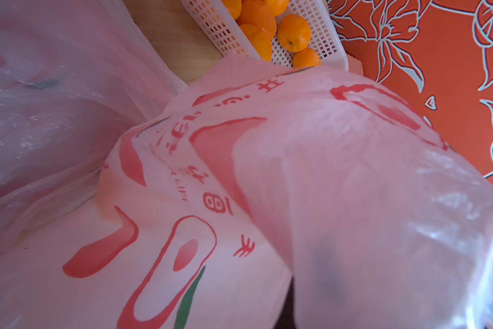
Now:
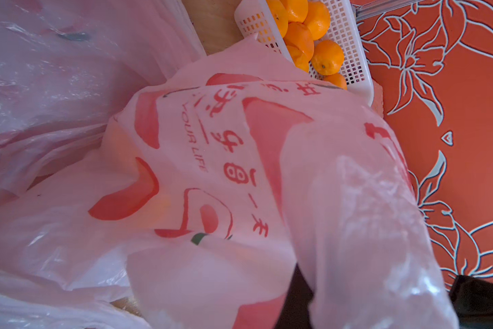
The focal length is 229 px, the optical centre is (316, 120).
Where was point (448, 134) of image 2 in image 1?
[431, 99]
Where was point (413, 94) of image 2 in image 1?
[393, 64]
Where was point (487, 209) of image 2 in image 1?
[476, 166]
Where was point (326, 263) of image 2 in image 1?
moved
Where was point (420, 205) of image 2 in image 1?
hidden
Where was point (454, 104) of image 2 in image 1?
[433, 67]
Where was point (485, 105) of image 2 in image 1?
[463, 64]
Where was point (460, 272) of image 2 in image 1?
hidden
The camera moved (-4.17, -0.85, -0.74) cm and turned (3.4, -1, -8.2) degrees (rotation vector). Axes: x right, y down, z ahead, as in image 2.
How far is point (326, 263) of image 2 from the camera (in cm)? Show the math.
Same point in image 1: it moved, so can't triangulate
Depth ≈ 7.5 cm
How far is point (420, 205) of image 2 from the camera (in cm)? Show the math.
Same point in image 1: hidden, so can't triangulate
Depth ≈ 78.0 cm
